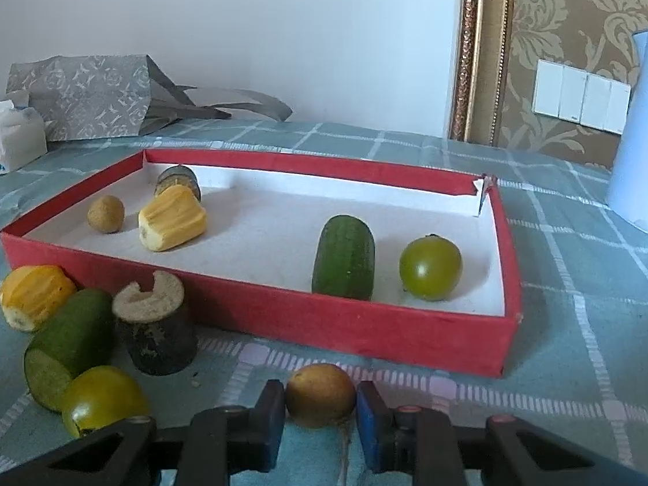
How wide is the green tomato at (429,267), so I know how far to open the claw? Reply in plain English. For the green tomato at (429,267), the width is 3.3 centimeters.
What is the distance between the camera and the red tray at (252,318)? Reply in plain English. The distance from the camera to the red tray at (252,318) is 19.9 centimeters.
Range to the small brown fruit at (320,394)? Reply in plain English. The small brown fruit at (320,394) has a depth from the camera of 13.9 centimeters.
